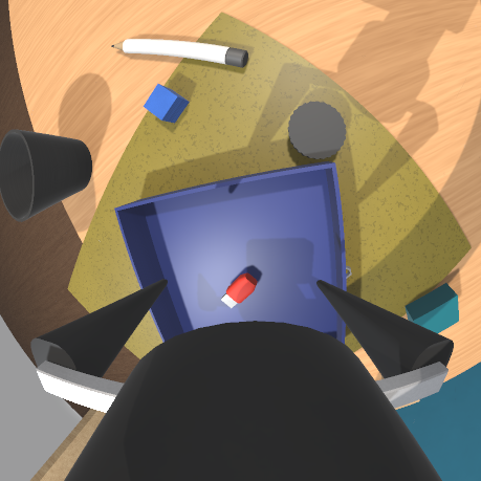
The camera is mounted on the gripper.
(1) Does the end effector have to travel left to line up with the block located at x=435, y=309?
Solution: no
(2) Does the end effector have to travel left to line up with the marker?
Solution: yes
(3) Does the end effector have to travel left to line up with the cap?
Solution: no
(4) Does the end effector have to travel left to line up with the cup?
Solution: yes
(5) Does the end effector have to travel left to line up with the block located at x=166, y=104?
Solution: yes
